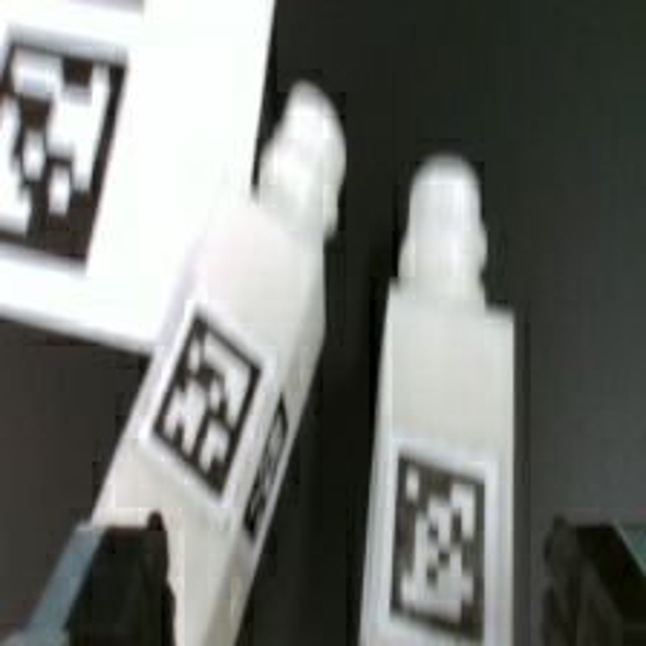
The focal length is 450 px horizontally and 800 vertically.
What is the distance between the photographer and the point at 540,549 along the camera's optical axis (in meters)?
0.130

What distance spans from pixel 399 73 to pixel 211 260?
9.1 cm

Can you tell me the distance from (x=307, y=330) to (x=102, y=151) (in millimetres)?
93

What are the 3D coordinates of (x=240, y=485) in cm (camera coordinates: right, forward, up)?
(-1.9, 10.0, -2.1)

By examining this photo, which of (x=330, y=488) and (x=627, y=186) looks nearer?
(x=330, y=488)

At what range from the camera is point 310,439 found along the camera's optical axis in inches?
5.41

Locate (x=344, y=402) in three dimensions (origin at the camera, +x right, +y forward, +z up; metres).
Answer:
(0.005, 0.140, -0.015)

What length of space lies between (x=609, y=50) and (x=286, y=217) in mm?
135

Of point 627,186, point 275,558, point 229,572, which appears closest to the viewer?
point 229,572

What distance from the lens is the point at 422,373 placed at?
0.355 feet

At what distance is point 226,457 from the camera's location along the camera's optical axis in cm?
10.2

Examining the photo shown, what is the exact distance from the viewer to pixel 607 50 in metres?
0.173

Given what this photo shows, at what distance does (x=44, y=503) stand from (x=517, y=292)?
0.149 metres

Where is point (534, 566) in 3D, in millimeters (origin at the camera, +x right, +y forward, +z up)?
(58, 129, -39)

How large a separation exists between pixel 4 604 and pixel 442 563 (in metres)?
0.119

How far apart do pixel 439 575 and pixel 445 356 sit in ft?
0.095

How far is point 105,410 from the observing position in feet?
0.458

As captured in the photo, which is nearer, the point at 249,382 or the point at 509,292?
the point at 249,382

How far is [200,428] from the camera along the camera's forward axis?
0.103 metres

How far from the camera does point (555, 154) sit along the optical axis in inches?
6.38

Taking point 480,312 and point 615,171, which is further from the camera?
point 615,171

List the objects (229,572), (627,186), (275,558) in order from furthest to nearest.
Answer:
(627,186) > (275,558) > (229,572)

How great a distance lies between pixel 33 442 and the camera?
137mm
